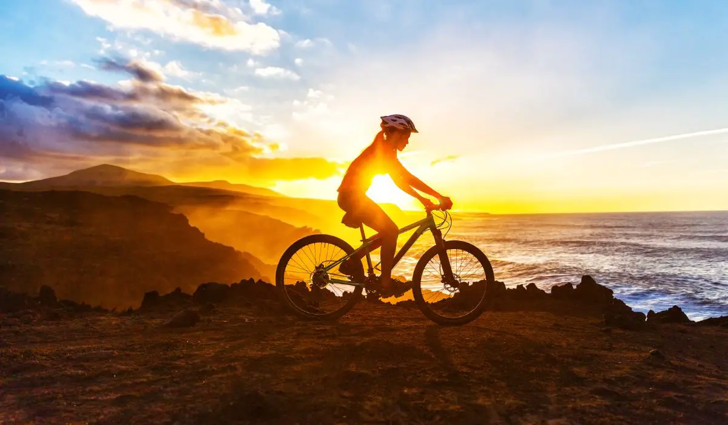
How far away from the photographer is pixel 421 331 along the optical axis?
501 centimetres

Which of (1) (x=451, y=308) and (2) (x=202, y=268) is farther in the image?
(2) (x=202, y=268)

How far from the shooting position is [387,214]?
17.8 ft

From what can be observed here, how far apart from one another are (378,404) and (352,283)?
2.51 m

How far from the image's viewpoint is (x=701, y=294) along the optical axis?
19703 mm

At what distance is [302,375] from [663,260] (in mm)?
42349

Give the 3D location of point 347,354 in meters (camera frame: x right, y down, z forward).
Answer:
(-0.17, 1.51, 4.05)

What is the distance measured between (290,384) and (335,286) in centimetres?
271

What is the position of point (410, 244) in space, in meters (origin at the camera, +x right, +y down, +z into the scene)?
(0.66, 0.46, 5.41)

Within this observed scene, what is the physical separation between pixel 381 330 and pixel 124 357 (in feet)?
9.64

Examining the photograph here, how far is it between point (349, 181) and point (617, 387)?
3.71 metres

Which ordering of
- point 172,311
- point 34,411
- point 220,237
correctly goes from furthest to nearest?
point 220,237 → point 172,311 → point 34,411

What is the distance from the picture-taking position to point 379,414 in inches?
114

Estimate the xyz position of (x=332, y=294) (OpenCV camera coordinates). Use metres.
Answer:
(-0.58, 1.49, 6.90)

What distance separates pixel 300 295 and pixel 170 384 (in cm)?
273

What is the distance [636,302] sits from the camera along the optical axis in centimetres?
1805

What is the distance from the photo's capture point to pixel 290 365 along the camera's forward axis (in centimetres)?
376

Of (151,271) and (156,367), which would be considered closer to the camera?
(156,367)

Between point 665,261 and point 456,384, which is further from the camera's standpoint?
point 665,261

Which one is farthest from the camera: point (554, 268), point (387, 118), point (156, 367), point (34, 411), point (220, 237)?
point (220, 237)

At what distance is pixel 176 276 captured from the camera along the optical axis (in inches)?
1096

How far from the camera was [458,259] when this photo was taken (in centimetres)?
555

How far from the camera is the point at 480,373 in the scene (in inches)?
146
